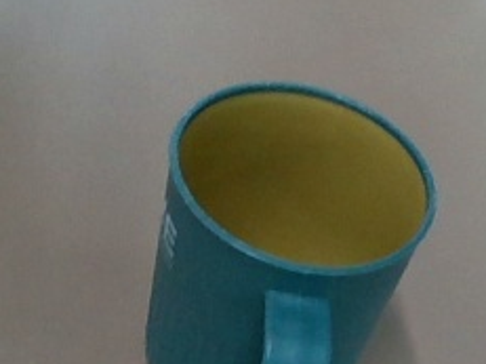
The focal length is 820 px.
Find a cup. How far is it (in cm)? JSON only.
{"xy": [287, 268], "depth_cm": 20.6}
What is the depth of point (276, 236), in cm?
28.3
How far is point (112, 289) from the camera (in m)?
0.307
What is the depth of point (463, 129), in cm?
43.3
